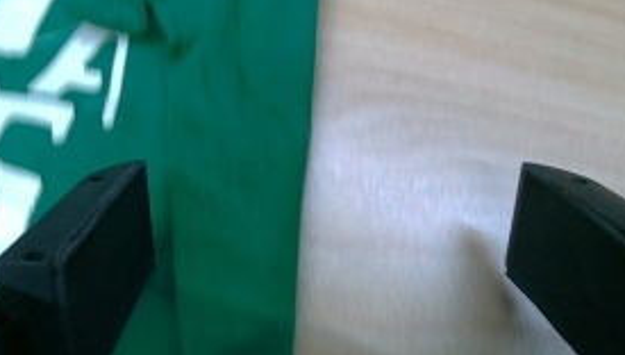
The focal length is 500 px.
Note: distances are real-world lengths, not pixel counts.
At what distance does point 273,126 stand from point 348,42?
3.5 centimetres

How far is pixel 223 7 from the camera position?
121 mm

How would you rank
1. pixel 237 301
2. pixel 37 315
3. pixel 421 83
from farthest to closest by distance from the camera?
pixel 421 83
pixel 237 301
pixel 37 315

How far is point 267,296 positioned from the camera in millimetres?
102

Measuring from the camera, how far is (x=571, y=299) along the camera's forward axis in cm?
7.7

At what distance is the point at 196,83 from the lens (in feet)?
0.380

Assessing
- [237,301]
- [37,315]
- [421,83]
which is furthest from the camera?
[421,83]

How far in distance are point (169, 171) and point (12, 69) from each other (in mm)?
55

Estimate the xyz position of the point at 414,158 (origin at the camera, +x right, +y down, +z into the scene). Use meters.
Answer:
(0.024, -0.005, 0.118)

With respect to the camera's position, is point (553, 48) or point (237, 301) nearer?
point (237, 301)

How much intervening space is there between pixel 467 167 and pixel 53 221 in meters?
0.088

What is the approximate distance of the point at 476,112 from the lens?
0.403ft

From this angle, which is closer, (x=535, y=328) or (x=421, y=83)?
(x=535, y=328)

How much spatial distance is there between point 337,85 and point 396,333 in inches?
2.38

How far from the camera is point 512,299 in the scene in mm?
106

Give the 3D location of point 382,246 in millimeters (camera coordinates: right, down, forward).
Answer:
(15, 15, 110)

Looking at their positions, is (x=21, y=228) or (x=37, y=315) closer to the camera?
(x=37, y=315)

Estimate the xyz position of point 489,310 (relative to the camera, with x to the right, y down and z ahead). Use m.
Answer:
(0.037, 0.027, 0.105)

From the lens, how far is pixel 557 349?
0.337 ft

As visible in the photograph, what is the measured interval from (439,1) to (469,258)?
71 millimetres

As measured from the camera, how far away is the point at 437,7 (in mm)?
135

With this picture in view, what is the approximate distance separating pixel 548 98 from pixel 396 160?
0.042m

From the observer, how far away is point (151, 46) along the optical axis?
12.6 centimetres
